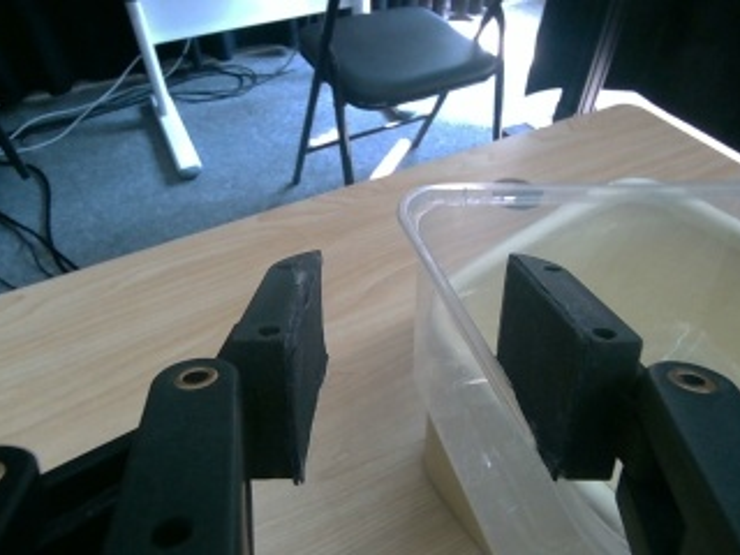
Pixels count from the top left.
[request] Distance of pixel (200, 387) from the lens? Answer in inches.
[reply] I'd estimate 2.7 inches.
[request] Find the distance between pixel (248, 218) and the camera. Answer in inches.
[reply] I'd estimate 18.1 inches.
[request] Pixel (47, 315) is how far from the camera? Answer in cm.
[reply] About 38.2 centimeters from the camera.
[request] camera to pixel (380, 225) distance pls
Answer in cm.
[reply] Somewhere near 45.6 centimeters.
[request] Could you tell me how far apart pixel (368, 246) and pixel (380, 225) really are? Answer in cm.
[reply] It's about 2.8 centimeters.
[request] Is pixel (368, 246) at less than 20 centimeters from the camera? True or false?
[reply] false
